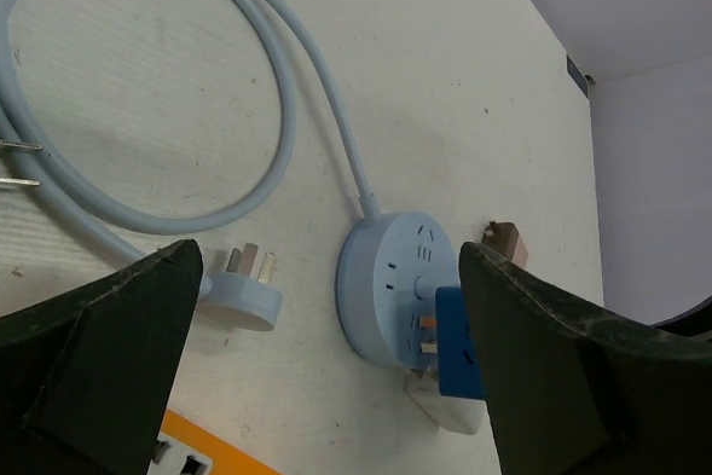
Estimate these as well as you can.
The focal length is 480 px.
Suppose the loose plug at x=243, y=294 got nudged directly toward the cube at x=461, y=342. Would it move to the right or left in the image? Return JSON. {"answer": "right"}
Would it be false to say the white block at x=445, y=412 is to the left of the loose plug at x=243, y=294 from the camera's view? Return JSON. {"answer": "yes"}
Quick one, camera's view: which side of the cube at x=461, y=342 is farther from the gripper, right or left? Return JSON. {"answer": "right"}
